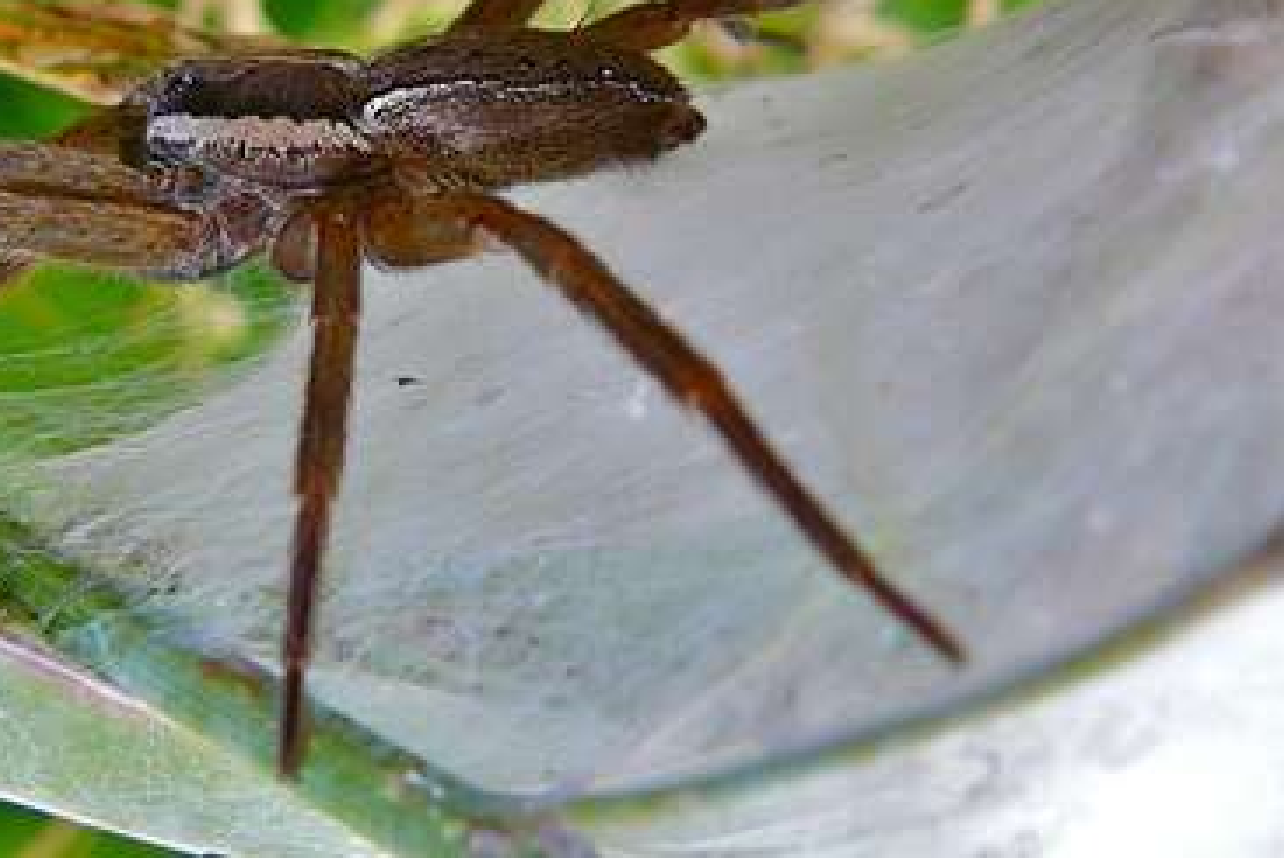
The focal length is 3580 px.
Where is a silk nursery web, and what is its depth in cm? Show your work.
Location: (865, 337)
Edge pixels: (110, 579), (1275, 232)
Size in the image = √((1275 − 110)² + (579 − 232)²) = 1216 px
Physical size ≈ 3.5 cm
Depth = focal length × physical size ÷ size in the image = 3580 × 3.5 ÷ 1216 = 10.3 cm
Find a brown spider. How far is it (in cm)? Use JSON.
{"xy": [334, 201], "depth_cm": 12.4}
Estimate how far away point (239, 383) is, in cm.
11.9
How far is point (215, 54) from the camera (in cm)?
12.4
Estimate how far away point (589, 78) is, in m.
0.123
